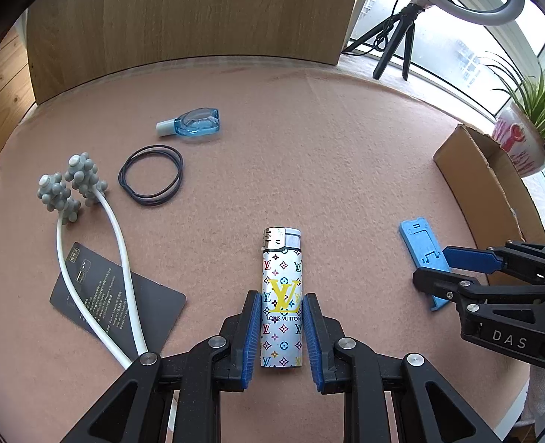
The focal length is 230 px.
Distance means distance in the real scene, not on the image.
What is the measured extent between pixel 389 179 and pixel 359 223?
0.065 meters

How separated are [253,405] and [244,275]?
7.3 centimetres

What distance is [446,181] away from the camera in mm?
207

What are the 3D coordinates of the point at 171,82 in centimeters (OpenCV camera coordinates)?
(-11.5, -16.0, 20.7)

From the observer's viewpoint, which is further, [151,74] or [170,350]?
[151,74]

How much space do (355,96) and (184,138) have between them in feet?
0.701

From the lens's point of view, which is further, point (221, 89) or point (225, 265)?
point (221, 89)

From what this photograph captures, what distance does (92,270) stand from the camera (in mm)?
104

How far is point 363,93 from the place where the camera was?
10.26 inches

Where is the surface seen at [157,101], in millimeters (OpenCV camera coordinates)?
(-116, -122, 186)

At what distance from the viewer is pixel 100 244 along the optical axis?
0.114 meters

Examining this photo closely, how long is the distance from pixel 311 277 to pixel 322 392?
0.073 meters

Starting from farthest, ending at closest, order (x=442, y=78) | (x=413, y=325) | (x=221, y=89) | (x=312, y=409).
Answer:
(x=442, y=78) > (x=221, y=89) > (x=413, y=325) > (x=312, y=409)

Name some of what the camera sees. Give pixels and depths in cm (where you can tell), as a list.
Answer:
- blue bottle [194,121]: 15.8 cm
- black hair ties [152,176]
- patterned lighter [282,282]: 11.6 cm
- dark card [143,312]: 10.1 cm
- grey massager [79,170]

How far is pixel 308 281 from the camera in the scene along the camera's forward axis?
127 millimetres

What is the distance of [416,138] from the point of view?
9.22 inches

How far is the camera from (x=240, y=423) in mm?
82

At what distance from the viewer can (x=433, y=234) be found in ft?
0.534
